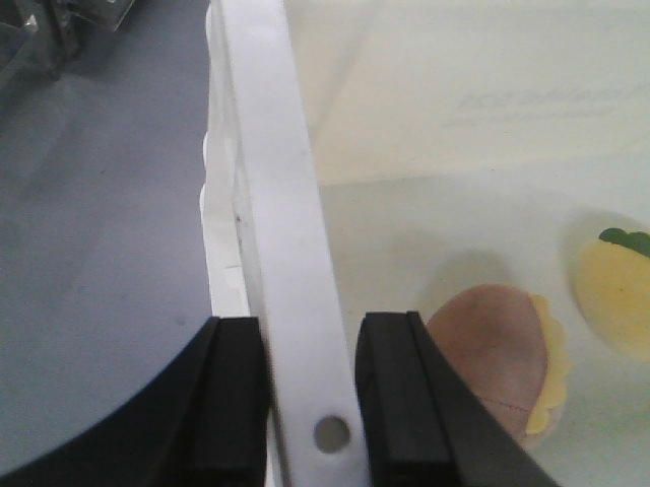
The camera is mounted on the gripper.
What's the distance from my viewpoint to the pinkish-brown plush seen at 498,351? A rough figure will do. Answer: Approximately 25 centimeters
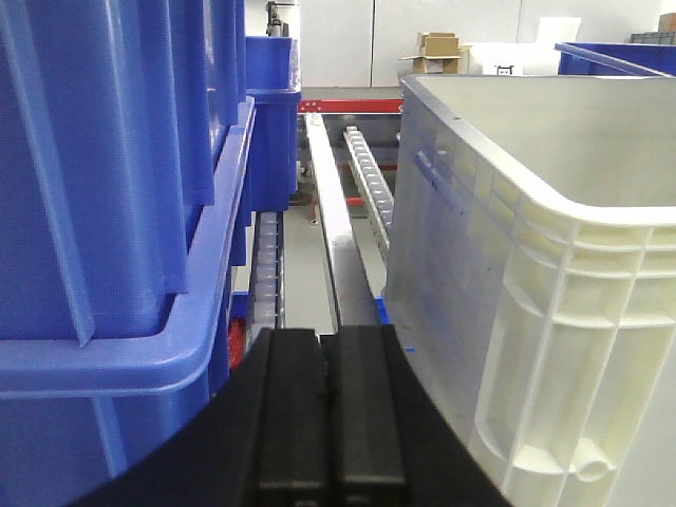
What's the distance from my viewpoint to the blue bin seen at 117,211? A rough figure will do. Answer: Approximately 20 centimeters
